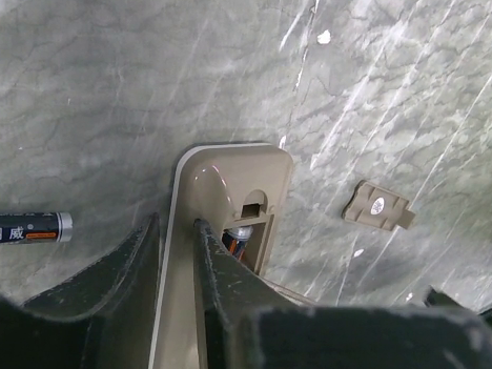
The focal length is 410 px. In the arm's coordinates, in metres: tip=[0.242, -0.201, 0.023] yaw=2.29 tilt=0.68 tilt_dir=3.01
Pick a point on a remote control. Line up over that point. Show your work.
Remote control: pixel (221, 180)
Where the gripper would land: (158, 209)
Gap right in the image ≈ 0.020 m
Gap up in the image ≈ 0.015 m
Image right, in the arm's axes = (cos(yaw), sin(yaw)) = (cos(2.29), sin(2.29)) = (-0.659, 0.752)
Image up, in the arm's axes = (-sin(yaw), cos(yaw)) = (-0.752, -0.659)
Move = gap right · image right + gap up · image up = 0.020 · (-0.659, 0.752) + 0.015 · (-0.752, -0.659) = (-0.024, 0.005) m
New position = tip + move = (0.242, -0.201) + (-0.024, 0.005) = (0.218, -0.196) m
Length of the move = √((-0.024)² + 0.005²) = 0.025 m
Lined up already (within 0.02 m)? 0.025 ≥ 0.02, so no
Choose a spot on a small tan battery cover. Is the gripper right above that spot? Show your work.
Small tan battery cover: pixel (376, 205)
Where the gripper would land: (158, 209)
Gap right in the image ≈ 0.136 m
Gap up in the image ≈ -0.036 m
Image right, in the arm's axes = (cos(yaw), sin(yaw)) = (cos(2.29), sin(2.29)) = (-0.659, 0.752)
Image up, in the arm's axes = (-sin(yaw), cos(yaw)) = (-0.752, -0.659)
Move = gap right · image right + gap up · image up = 0.136 · (-0.659, 0.752) + (-0.036) · (-0.752, -0.659) = (-0.063, 0.126) m
New position = tip + move = (0.242, -0.201) + (-0.063, 0.126) = (0.179, -0.075) m
Length of the move = √((-0.063)² + 0.126²) = 0.141 m
Lined up (within 0.02 m)? 0.141 ≥ 0.02, so no
